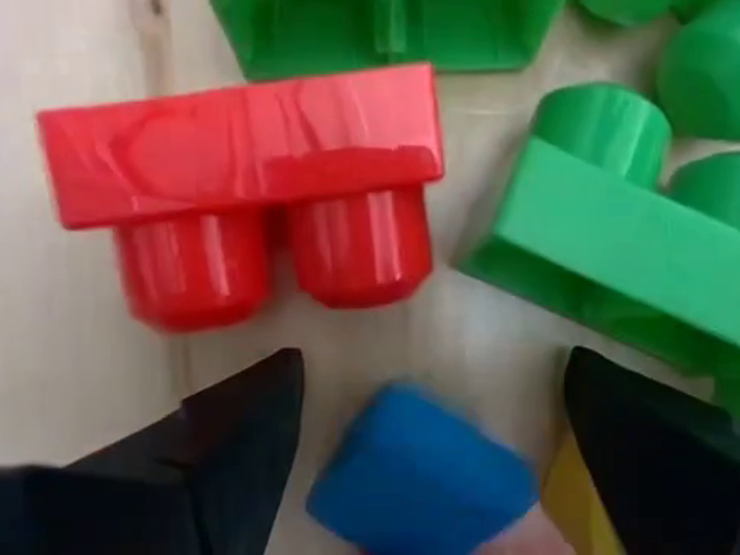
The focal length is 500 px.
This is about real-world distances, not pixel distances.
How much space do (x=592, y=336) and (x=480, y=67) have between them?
2.48 inches

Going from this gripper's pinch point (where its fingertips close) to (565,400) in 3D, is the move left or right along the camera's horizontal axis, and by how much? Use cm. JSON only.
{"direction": "right", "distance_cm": 2.7}

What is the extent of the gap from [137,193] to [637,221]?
78 mm

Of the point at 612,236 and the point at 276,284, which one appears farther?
the point at 276,284

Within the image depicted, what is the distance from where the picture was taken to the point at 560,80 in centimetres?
10.9

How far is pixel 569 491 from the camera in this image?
0.331 feet

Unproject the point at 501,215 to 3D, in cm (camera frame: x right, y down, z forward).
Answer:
(2.1, -1.0, 7.9)

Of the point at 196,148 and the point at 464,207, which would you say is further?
the point at 464,207

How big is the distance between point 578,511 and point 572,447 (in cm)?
1.2

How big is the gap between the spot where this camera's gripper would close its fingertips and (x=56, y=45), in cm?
10.8

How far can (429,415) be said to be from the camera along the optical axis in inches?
3.71

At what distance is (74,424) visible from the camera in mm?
107

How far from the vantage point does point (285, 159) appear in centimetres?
7.4

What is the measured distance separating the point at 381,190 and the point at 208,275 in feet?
0.100

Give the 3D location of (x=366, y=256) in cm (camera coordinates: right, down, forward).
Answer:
(-0.1, -0.3, 7.8)

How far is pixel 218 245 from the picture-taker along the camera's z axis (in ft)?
0.264

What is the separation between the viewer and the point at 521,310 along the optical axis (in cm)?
10.8

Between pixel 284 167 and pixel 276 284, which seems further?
pixel 276 284

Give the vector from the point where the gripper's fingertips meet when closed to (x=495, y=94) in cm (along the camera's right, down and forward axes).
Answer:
(1.2, -5.9, 0.0)

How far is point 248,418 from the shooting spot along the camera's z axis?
7.4cm

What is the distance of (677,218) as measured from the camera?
8.0 centimetres

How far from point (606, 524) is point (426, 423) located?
0.136ft

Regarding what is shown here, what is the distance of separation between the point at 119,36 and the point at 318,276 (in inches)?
2.93

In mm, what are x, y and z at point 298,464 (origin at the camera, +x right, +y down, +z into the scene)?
(-15, 40, 107)

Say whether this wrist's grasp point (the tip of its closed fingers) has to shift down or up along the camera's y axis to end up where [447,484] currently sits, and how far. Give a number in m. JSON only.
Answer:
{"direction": "down", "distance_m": 0.019}
